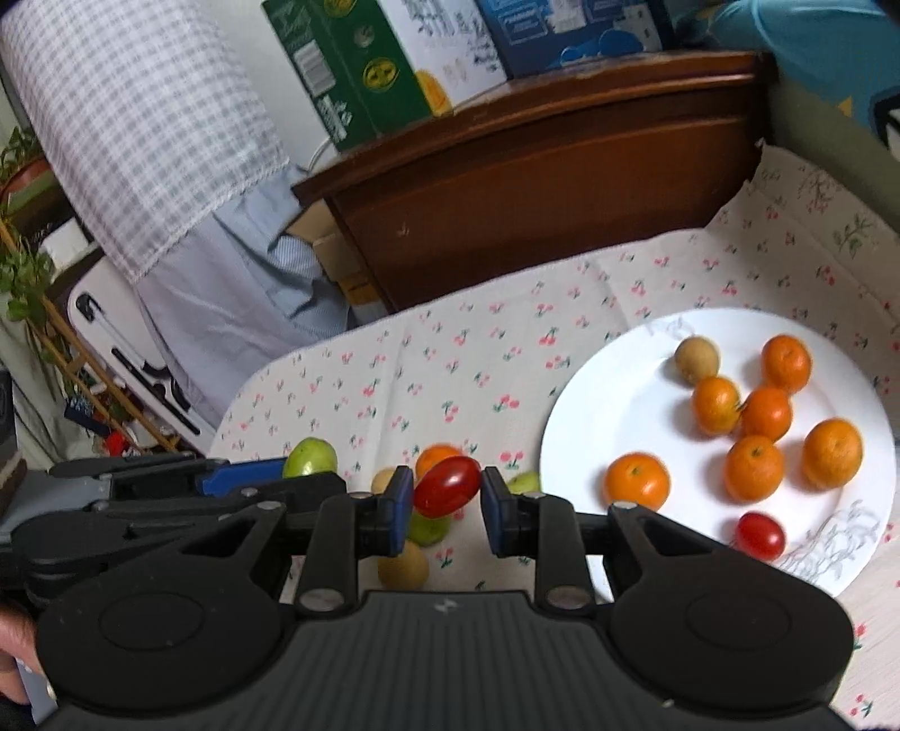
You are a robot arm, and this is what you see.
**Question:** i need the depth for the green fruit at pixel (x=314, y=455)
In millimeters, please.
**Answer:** Roughly 187 millimeters.

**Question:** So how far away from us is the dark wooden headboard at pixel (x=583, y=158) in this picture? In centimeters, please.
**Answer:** Roughly 32.5 centimeters.

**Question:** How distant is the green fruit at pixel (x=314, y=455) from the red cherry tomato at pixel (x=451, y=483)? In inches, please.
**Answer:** Roughly 3.1 inches.

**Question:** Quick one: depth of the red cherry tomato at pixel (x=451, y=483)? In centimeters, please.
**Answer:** Roughly 14.1 centimeters.

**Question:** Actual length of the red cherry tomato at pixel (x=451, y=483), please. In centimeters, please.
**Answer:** Roughly 2.7 centimeters.

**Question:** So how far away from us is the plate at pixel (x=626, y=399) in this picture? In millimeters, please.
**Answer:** Roughly 235 millimeters.

